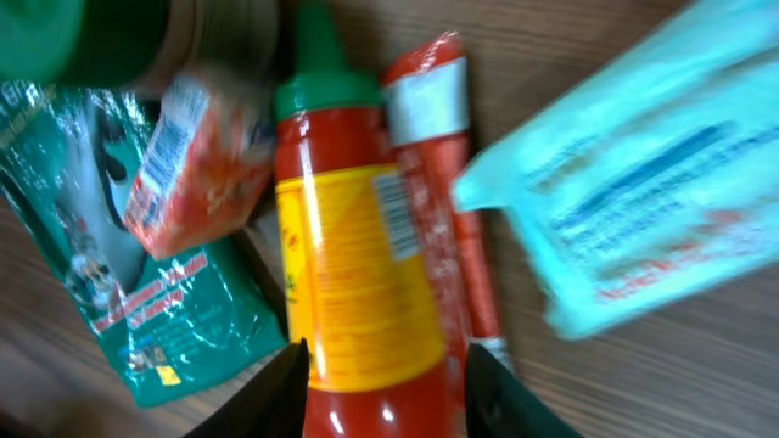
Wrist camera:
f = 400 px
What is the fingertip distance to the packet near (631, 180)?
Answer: approx 89 millimetres
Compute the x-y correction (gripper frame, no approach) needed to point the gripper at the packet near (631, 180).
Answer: right: 73 millimetres, up: 33 millimetres
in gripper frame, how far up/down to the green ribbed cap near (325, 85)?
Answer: up: 56 millimetres
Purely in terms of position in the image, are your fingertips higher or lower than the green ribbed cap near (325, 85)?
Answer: lower
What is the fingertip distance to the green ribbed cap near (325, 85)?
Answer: approx 90 millimetres
